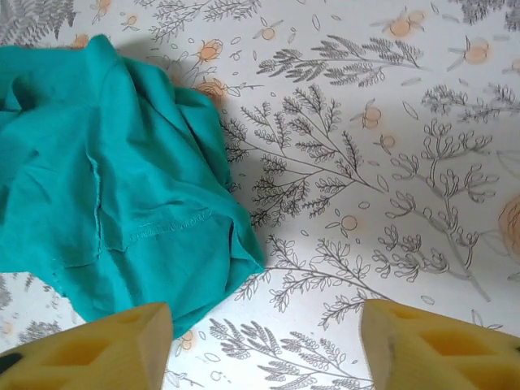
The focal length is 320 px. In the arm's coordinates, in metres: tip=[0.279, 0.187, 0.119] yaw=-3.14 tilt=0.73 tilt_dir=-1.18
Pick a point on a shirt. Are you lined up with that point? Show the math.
Shirt: at (106, 187)
Going straight down, the gripper lands at: (321, 289)
Error right in the picture ≈ -0.120 m
Error up in the picture ≈ 0.063 m
Picture right, in the arm's axes = (cos(yaw), sin(yaw)) = (cos(-3.14), sin(-3.14)) = (-1.000, -0.002)
Picture up, in the arm's axes = (-sin(yaw), cos(yaw)) = (0.002, -1.000)
Move = error right × picture right + error up × picture up = -0.120 × (-1.000, -0.002) + 0.063 × (0.002, -1.000) = (0.120, -0.063) m
New position = tip + move = (0.279, 0.187) + (0.120, -0.063) = (0.399, 0.124) m
Distance to move = √(0.120² + (-0.063)²) = 0.136 m
Lined up (within 0.02 m)? 0.136 ≥ 0.02, so no
